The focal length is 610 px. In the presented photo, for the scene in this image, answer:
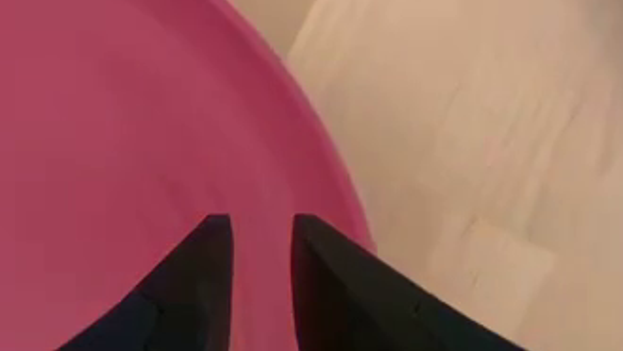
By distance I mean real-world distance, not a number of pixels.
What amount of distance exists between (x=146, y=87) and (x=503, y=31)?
101mm

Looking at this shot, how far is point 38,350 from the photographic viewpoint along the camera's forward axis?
164 mm

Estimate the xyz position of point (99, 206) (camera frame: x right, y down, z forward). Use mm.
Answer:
(-59, 9, 163)

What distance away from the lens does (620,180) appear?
0.626 ft

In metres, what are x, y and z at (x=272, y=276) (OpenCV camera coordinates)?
(-0.011, 0.028, 0.173)

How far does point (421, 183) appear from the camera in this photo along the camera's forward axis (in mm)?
180

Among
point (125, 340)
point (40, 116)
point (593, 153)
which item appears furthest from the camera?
point (593, 153)

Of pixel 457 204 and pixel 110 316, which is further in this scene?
pixel 457 204

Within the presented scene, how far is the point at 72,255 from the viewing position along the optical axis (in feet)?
0.536

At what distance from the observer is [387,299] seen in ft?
0.249

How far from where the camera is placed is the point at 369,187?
0.178 metres

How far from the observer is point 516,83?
0.183 metres

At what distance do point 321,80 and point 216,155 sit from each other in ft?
0.119

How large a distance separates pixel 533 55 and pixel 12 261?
15.7 centimetres

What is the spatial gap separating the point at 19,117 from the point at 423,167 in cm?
11.4

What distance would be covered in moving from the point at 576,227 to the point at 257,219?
91 millimetres

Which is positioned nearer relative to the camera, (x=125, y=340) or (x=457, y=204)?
(x=125, y=340)

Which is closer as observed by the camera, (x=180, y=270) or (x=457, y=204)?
(x=180, y=270)

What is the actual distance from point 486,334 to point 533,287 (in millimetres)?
128

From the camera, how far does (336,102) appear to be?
0.173 meters

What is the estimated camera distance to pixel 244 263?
17.1cm

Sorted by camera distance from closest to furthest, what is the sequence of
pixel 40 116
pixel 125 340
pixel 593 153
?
1. pixel 125 340
2. pixel 40 116
3. pixel 593 153

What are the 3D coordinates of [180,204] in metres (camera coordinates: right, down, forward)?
(-0.037, 0.008, 0.167)
